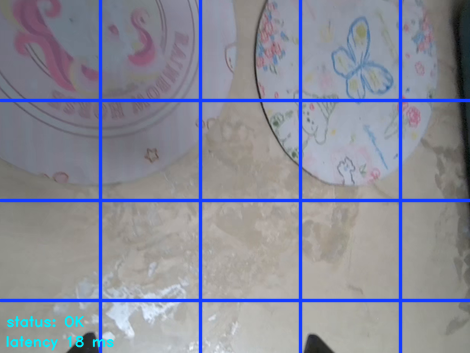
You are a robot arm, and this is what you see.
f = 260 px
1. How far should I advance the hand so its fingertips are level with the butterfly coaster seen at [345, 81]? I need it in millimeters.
151
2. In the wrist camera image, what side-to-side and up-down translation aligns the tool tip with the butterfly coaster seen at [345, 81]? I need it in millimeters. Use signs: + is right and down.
102, -79
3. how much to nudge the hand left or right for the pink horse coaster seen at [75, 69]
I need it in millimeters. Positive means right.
-76
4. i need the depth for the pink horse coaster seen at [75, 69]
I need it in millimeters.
142
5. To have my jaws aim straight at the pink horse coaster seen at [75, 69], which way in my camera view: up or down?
up
